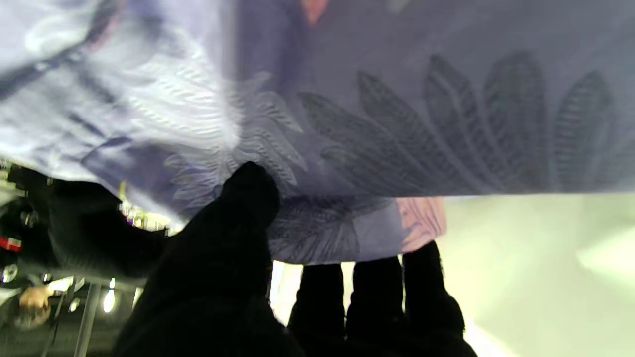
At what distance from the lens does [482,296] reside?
0.54 metres

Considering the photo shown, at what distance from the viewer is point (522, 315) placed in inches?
19.81

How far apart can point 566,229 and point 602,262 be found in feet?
0.25

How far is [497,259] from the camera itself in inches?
21.33

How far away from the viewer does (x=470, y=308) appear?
1.782 feet

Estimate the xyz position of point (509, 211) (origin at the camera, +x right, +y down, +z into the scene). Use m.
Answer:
(0.403, 0.045, 0.549)

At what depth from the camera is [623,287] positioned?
1.484ft

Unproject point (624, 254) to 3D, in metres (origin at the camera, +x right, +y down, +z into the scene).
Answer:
(0.543, 0.113, 0.457)

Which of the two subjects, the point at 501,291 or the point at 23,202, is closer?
the point at 23,202

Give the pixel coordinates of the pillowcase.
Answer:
[397,123]

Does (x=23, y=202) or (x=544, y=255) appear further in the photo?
(x=544, y=255)

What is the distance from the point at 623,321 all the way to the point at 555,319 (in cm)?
9.2

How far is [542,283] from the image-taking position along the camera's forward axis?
506mm

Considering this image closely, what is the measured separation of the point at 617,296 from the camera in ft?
1.49

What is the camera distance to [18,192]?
194 mm

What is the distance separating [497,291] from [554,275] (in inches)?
4.08

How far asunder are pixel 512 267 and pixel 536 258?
4.5cm

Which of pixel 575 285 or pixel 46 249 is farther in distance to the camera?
pixel 575 285
